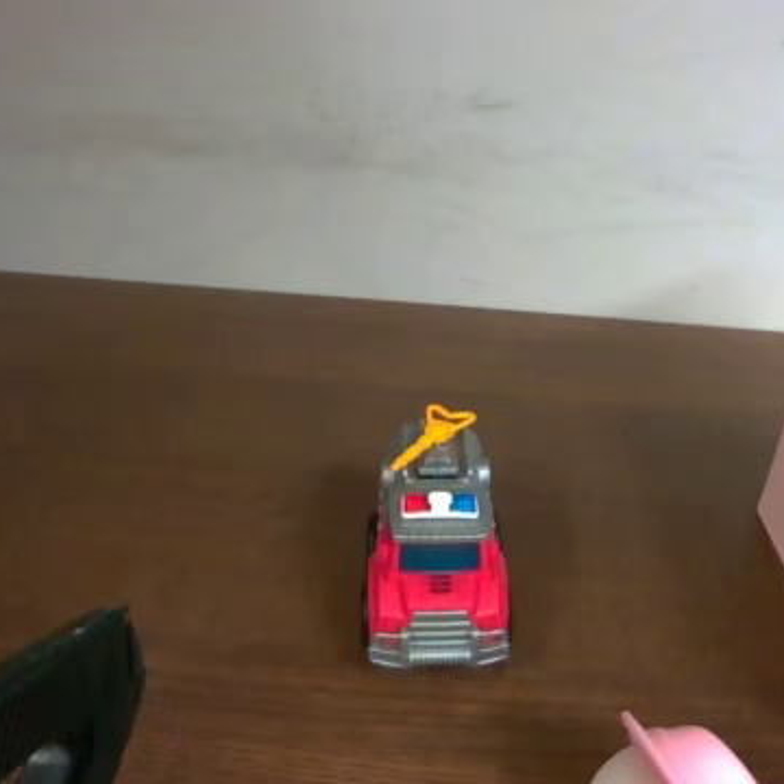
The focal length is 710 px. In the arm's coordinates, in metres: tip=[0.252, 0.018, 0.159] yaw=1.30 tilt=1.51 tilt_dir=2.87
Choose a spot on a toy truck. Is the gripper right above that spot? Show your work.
Toy truck: at (436, 606)
Spot straight below the gripper: below the picture
Error right in the picture ≈ -0.009 m
Error up in the picture ≈ 0.134 m
Picture right, in the arm's axes = (cos(yaw), sin(yaw)) = (cos(1.30), sin(1.30)) = (0.267, 0.964)
Picture up, in the arm's axes = (-sin(yaw), cos(yaw)) = (-0.964, 0.267)
Move = error right * picture right + error up * picture up = -0.009 * (0.267, 0.964) + 0.134 * (-0.964, 0.267) = (-0.132, 0.027) m
Goal = tip + move = (0.252, 0.018) + (-0.132, 0.027) = (0.120, 0.045) m
Distance to move = sqrt((-0.132)^2 + 0.027^2) = 0.135 m
Lined up (within 0.02 m)? 0.135 >= 0.02, so no
